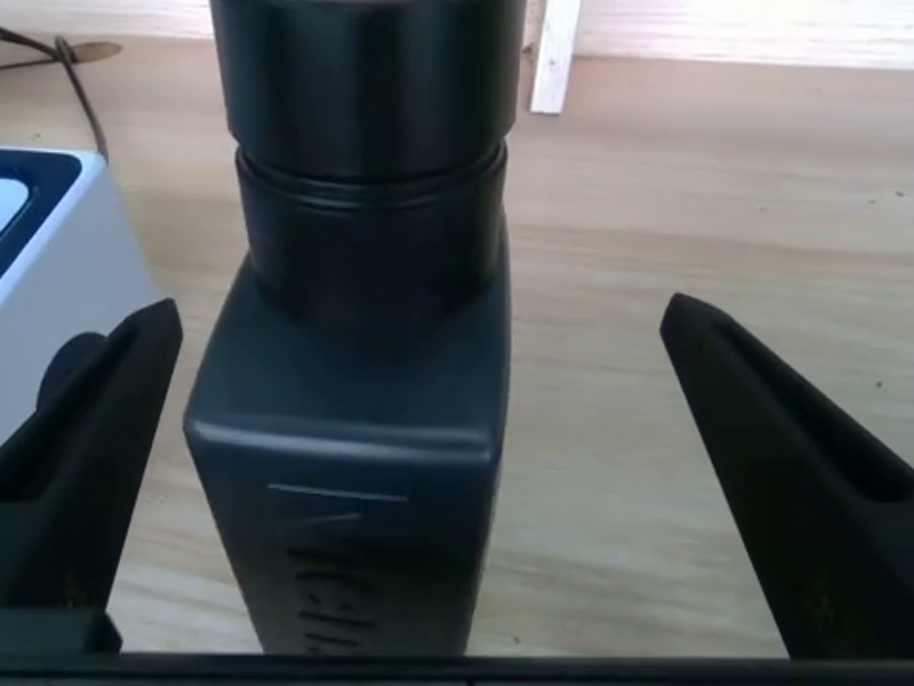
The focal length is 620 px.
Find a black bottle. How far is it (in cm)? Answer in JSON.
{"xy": [347, 412], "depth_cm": 6.2}
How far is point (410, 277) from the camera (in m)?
0.07
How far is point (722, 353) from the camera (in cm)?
10.3
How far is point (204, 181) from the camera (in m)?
0.33
